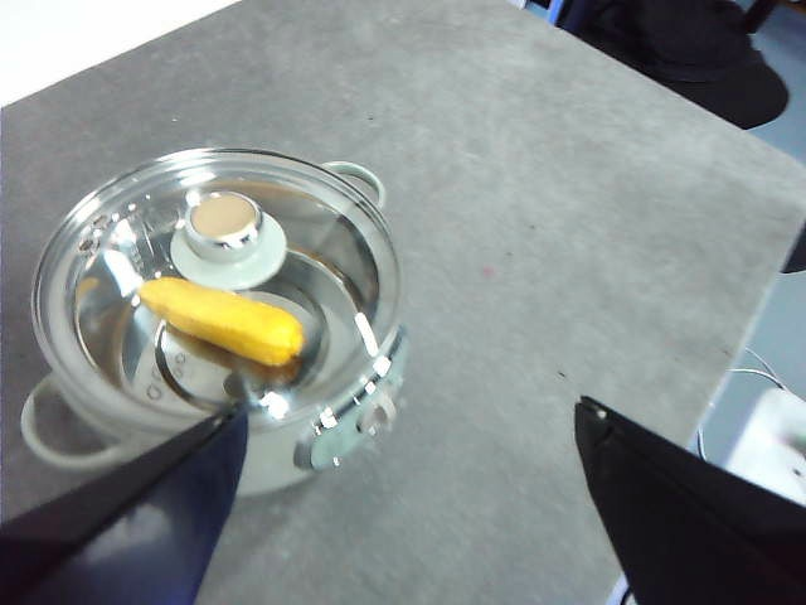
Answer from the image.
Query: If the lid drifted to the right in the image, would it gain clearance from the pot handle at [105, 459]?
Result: yes
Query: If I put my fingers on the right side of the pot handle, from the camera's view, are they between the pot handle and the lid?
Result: yes
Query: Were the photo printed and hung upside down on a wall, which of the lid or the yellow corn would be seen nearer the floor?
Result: the lid
